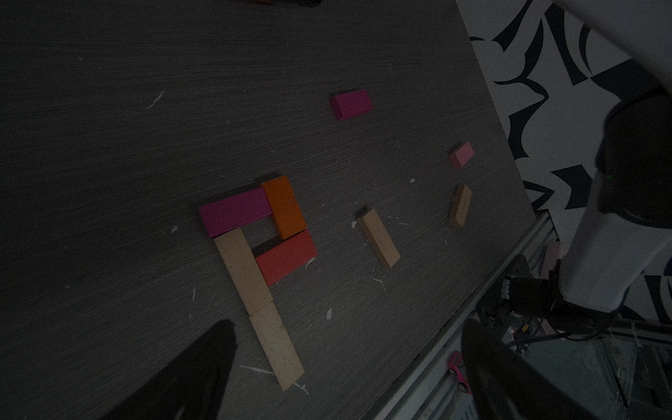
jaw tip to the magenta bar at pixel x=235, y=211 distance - 0.172 m
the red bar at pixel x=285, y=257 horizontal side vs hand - left
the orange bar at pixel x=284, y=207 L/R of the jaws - left
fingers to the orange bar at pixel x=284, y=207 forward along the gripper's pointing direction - 0.160 m
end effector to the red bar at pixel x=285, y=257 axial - 0.130 m
